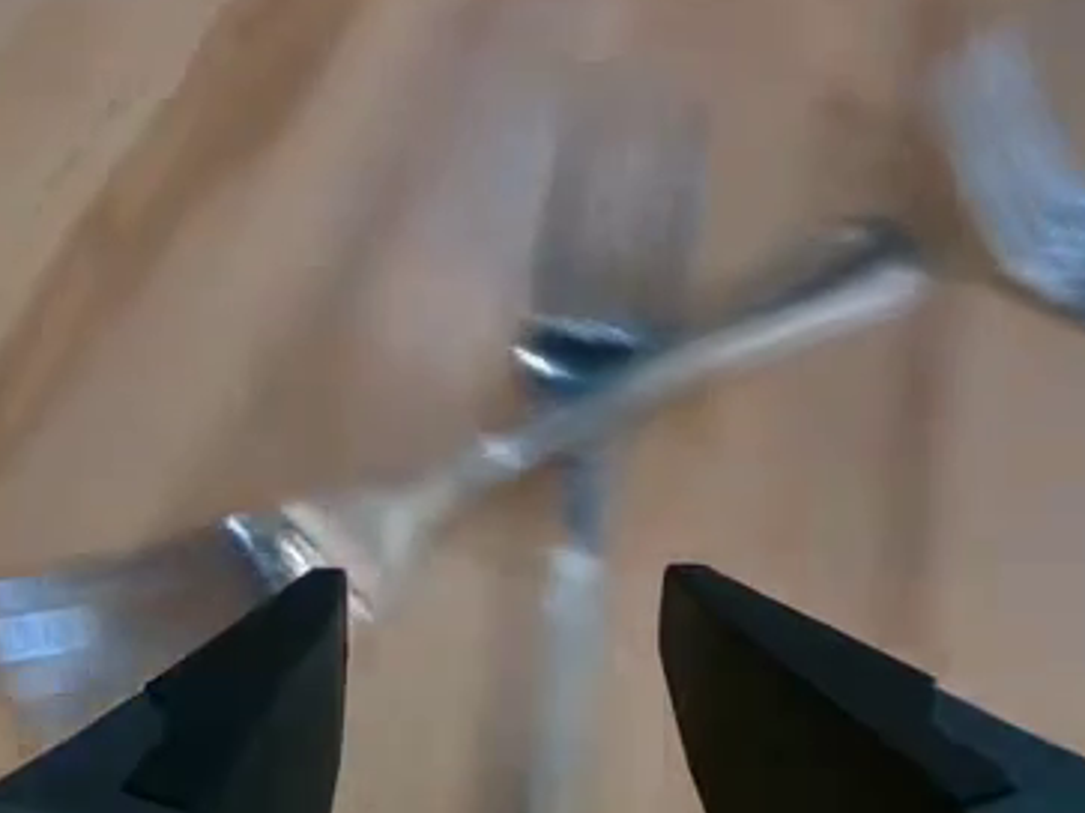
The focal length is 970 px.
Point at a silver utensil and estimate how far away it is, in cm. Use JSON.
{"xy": [97, 623], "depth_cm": 16.1}
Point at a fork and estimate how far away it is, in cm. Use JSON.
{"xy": [626, 177], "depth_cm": 21.0}
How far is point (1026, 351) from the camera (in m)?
0.19
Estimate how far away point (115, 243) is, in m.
0.20
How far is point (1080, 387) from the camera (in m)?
0.19
